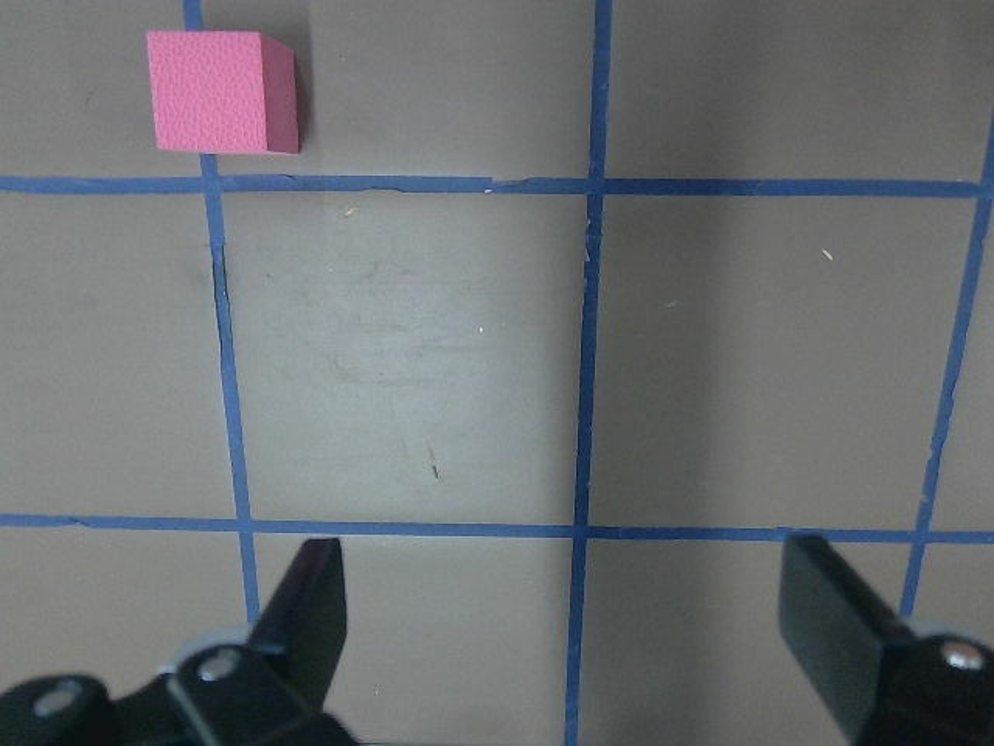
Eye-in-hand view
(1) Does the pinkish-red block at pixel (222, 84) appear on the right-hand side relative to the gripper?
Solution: No
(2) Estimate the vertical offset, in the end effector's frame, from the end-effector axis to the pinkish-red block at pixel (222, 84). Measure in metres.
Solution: Up: 0.140 m
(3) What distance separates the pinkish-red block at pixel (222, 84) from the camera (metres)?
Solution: 0.381 m
